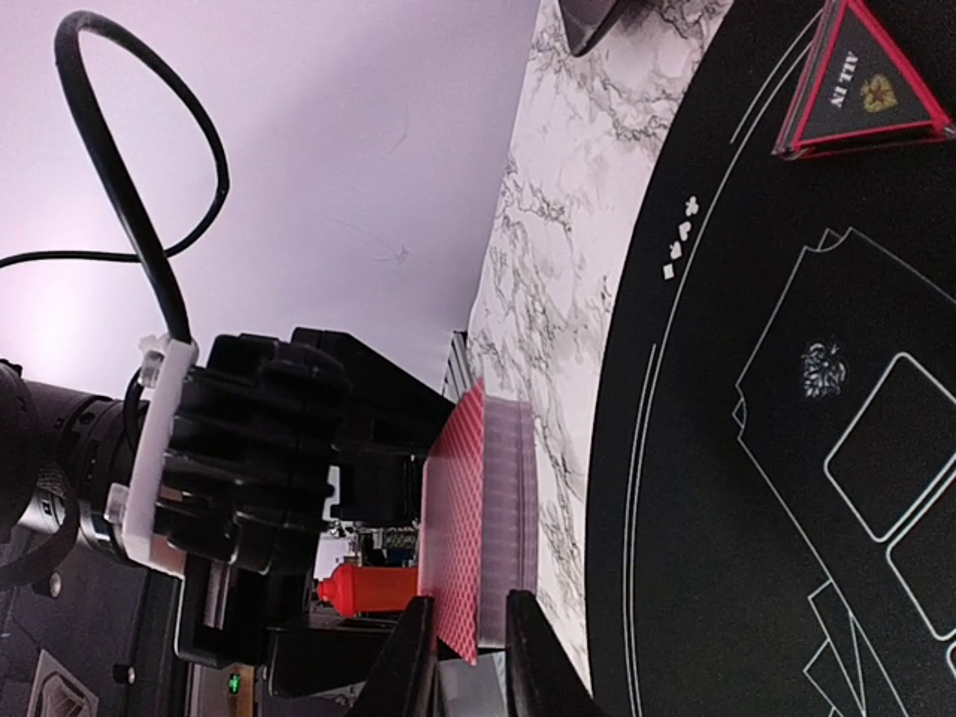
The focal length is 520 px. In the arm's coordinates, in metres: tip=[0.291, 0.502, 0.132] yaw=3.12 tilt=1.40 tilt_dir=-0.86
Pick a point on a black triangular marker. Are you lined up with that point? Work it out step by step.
Black triangular marker: at (861, 97)
Where the gripper would land if it went straight down: (835, 554)
Error right in the picture ≈ 0.060 m
Error up in the picture ≈ 0.123 m
Picture right, in the arm's axes = (cos(yaw), sin(yaw)) = (cos(3.12), sin(3.12)) = (-1.000, 0.022)
Picture up, in the arm's axes = (-sin(yaw), cos(yaw)) = (-0.022, -1.000)
Move = error right × picture right + error up × picture up = 0.060 × (-1.000, 0.022) + 0.123 × (-0.022, -1.000) = (-0.063, -0.122) m
New position = tip + move = (0.291, 0.502) + (-0.063, -0.122) = (0.228, 0.380) m
Length of the move = √((-0.063)² + (-0.122)²) = 0.137 m
Lined up (within 0.02 m)? 0.137 ≥ 0.02, so no
